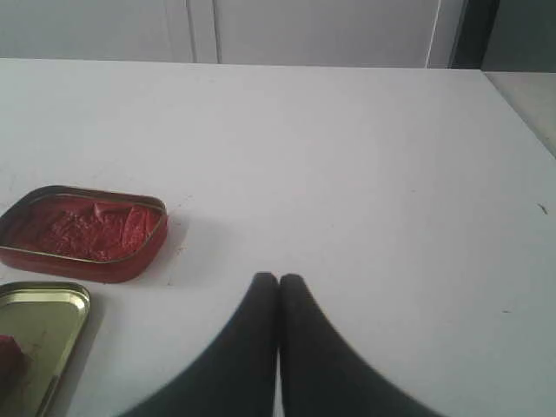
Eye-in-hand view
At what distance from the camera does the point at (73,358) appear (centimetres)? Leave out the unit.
27.8

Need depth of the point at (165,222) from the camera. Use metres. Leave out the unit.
0.369

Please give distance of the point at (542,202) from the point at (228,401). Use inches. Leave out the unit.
16.9

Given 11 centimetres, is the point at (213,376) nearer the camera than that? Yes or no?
Yes.

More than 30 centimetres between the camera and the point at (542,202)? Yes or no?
Yes.

